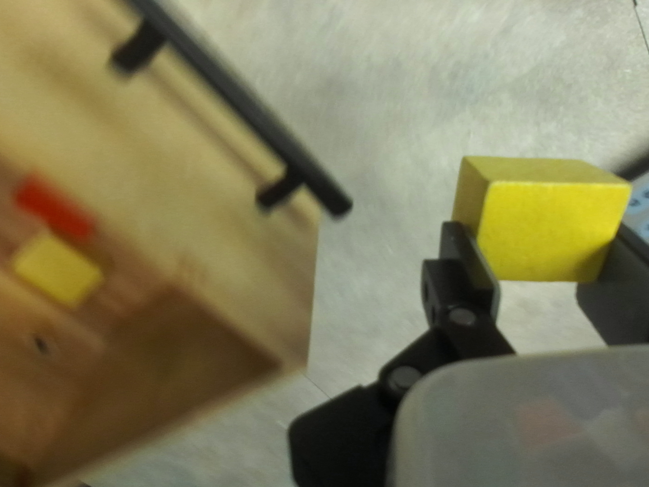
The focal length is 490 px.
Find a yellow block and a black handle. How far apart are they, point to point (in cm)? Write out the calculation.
Yellow block: at (542, 230), depth ≈ 14.0 cm
Black handle: at (244, 107), depth ≈ 18.1 cm
Difference across the image ≈ 10.7 cm
Depth difference = 18.1 - 14.0 = 4.1 cm
Distance = √(difference across the image² + depth difference²) = √(10.7² + 4.1²) = 11.5 cm
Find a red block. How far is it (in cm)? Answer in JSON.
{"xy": [56, 209], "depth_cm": 28.9}
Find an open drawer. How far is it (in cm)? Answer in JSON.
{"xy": [226, 234], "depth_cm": 18.4}
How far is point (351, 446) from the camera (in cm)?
9.3
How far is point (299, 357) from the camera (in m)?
0.186
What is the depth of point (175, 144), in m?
0.184
